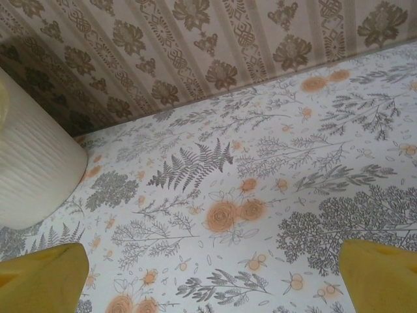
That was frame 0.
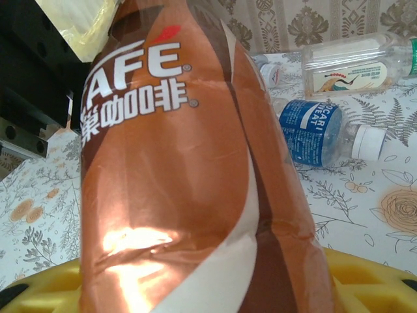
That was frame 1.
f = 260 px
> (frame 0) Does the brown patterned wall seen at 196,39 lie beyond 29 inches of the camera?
no
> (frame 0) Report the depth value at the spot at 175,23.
I'd estimate 18.0 inches.
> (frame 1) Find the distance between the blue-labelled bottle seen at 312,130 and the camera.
Roughly 8.9 inches.
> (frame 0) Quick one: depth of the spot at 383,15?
Depth: 15.6 inches.
